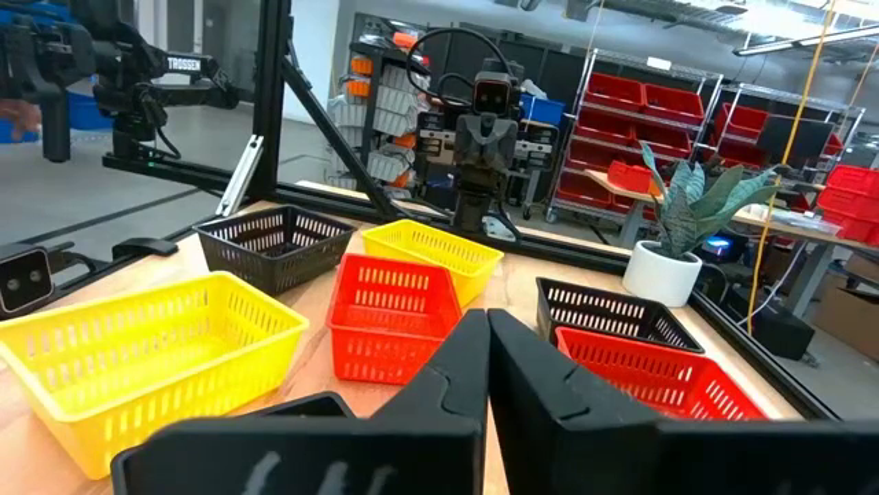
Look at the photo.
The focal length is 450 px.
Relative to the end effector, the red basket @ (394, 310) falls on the left.
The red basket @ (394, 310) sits 48 centimeters from the camera.
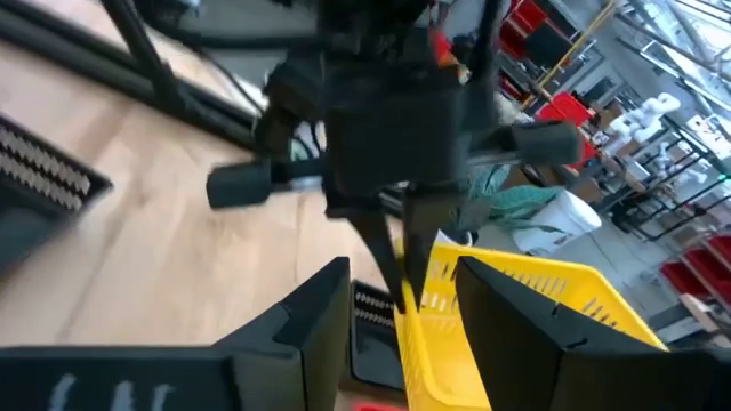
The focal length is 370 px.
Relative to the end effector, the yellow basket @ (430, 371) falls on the right.
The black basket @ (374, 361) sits 42 centimeters from the camera.
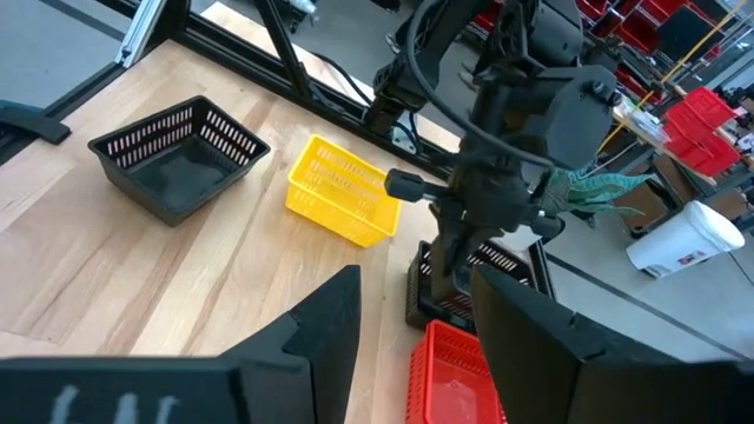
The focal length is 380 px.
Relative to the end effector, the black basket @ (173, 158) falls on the left.
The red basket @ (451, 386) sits 45 centimeters from the camera.
